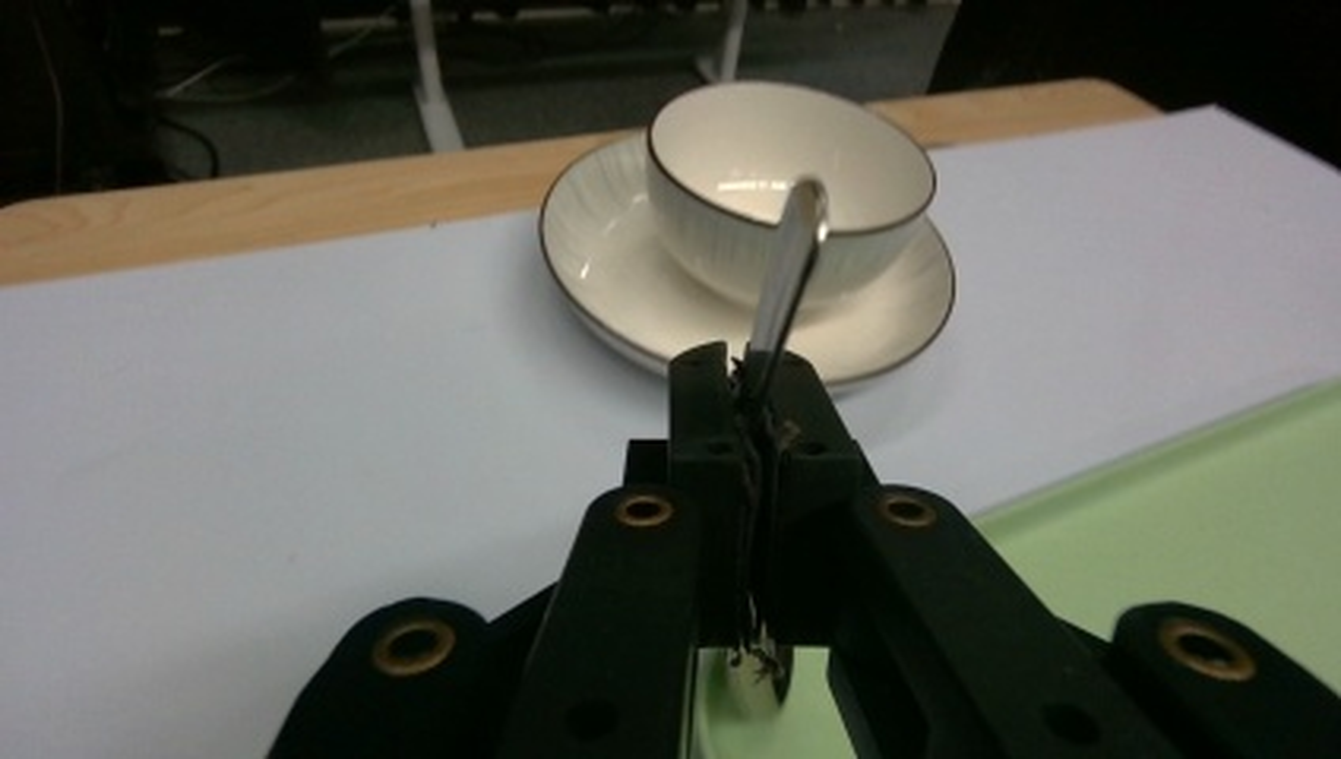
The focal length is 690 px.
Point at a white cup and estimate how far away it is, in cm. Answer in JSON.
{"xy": [741, 134], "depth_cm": 31.0}
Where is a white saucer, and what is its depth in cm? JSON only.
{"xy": [649, 308], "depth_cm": 29.8}
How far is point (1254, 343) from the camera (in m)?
0.342
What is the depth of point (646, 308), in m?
0.298
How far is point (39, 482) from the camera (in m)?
0.222
